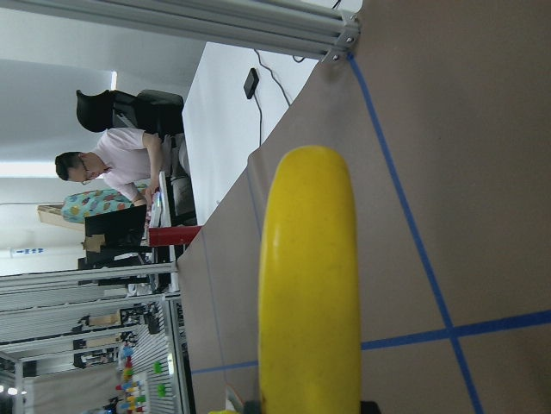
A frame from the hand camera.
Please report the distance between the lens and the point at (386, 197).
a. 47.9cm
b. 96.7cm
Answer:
a
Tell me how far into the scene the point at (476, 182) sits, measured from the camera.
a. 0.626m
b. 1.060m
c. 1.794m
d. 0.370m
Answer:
d
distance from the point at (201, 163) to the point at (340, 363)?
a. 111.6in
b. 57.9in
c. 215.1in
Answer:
b
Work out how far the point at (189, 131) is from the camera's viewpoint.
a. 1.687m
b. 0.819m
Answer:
a
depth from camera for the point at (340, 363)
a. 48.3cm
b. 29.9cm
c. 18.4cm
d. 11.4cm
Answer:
d
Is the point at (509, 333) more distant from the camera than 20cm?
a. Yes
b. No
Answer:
a
